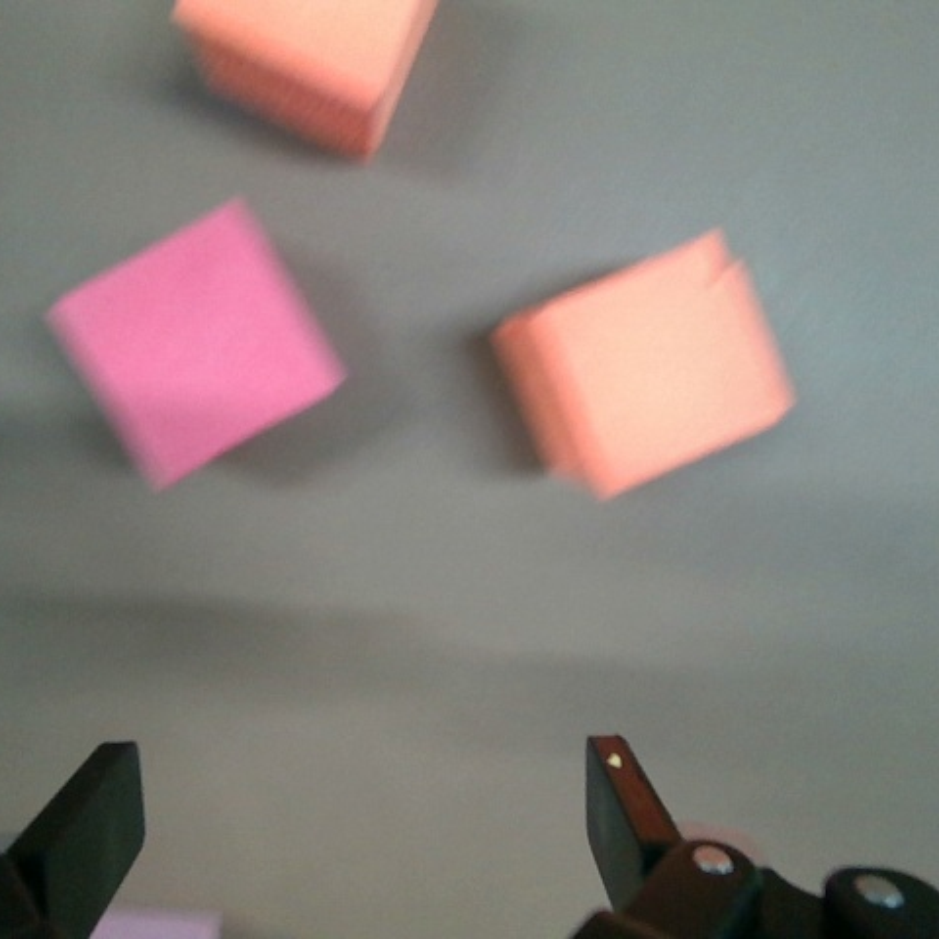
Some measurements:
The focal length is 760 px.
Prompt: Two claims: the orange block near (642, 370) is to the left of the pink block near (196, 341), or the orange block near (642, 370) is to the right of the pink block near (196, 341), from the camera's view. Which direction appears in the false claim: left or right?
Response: Left.

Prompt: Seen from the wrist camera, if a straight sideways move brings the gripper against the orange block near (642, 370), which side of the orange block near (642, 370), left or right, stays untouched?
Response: Right.

